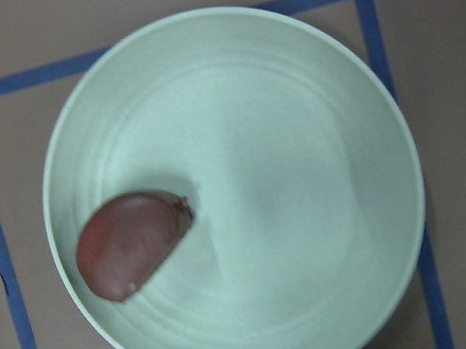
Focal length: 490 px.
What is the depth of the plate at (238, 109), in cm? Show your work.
Real size: about 20.0 cm
Opposite edges: (44, 199), (423, 199)
Size in pixels = 423 - 44 = 379 px
Distance = focal length * real size / size in pixels = 490 * 20.0 / 379 = 25.9 cm
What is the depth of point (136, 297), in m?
0.278
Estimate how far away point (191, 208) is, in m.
0.275
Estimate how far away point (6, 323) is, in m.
0.295
